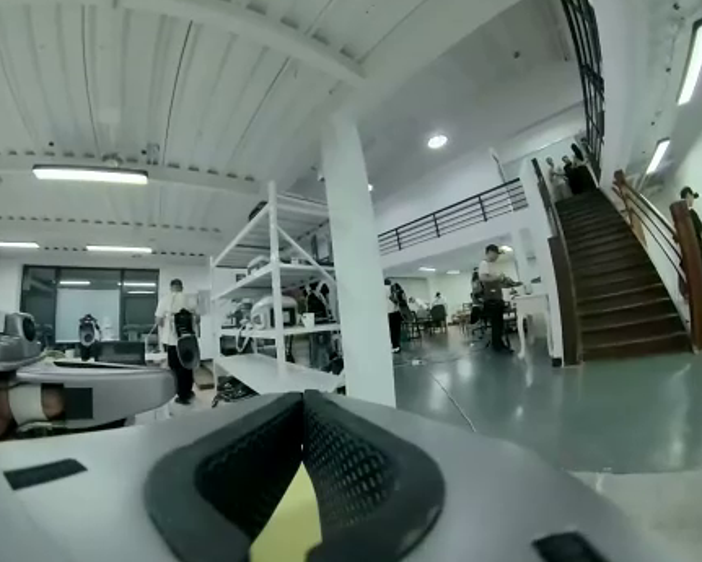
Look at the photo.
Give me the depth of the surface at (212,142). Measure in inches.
79.8 in
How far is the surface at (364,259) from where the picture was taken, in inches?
64.1 in
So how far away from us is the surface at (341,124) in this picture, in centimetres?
176.7 cm
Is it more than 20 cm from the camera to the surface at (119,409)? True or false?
False
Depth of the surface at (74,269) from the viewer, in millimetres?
3021 mm
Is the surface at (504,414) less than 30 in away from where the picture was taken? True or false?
False
